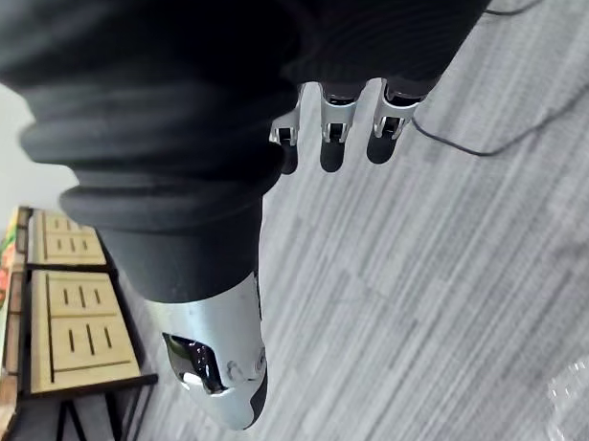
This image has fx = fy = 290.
Operator: Depth ordering question: pixel <503, 248> in front of pixel <335, 390> relative to the camera?
Robot: yes
Operator: How far is it from pixel <553, 293> over to pixel <446, 49>? No need to be exact. Say it as you would aloud.
Robot: six hundred fifty-four millimetres
Operator: Say which is more distant from the camera: pixel <578, 375> or pixel <446, 49>.
Robot: pixel <578, 375>
